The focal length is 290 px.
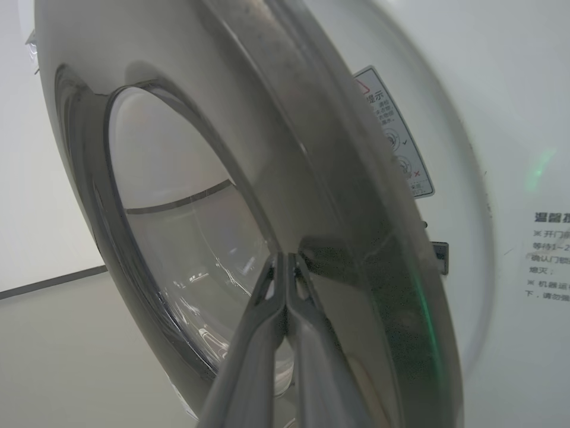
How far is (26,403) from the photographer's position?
70.7cm

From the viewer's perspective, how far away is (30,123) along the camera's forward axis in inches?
45.14

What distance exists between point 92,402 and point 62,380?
0.174 metres

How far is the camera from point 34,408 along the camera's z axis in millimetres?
695

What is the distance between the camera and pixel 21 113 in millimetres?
1136

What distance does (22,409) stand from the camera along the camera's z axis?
2.261 ft

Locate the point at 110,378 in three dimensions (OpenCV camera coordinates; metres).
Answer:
(-0.463, 0.438, 0.741)

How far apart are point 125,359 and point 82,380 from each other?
0.118m

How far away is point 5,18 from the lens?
39.98 inches

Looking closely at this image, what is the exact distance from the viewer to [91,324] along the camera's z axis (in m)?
1.003

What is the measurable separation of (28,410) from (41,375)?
131 millimetres

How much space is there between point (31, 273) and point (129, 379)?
0.943 m

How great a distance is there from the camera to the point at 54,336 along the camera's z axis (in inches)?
38.64

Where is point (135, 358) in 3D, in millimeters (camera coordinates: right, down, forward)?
(-422, 408, 796)

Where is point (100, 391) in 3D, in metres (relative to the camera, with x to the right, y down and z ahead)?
(-0.471, 0.453, 0.708)

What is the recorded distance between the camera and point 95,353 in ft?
2.780
